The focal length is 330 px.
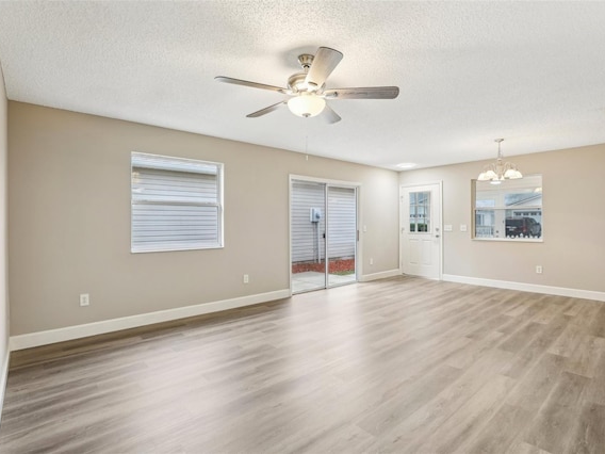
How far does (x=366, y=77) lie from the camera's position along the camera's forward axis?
111 inches

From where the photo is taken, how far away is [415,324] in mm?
4086

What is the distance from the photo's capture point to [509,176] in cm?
515

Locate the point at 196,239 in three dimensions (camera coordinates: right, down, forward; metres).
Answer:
(-1.51, 0.17, 4.74)

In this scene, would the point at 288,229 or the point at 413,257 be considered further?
the point at 413,257

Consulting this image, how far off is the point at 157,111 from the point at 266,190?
6.86 ft

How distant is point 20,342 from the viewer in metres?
3.39

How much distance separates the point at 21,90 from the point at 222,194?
2.43 metres

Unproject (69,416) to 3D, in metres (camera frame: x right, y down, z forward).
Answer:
(-1.56, 1.27, 2.23)

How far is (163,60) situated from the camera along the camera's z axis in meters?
2.56

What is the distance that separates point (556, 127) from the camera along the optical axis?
13.9 ft

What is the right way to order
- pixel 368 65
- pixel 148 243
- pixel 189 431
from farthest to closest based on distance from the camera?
pixel 148 243, pixel 368 65, pixel 189 431

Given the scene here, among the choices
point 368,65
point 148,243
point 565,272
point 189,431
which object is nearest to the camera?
point 189,431

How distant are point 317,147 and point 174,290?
3107 millimetres

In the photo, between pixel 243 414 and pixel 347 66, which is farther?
pixel 347 66

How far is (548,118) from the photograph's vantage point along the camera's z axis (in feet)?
12.8

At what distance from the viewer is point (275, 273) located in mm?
5489

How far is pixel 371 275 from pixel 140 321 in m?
4.64

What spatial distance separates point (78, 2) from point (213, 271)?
346 centimetres

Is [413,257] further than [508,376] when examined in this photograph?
Yes

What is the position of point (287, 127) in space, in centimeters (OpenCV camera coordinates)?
(-20, -130, 431)

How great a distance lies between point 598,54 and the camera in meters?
2.41

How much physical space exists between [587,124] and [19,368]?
6.70 metres
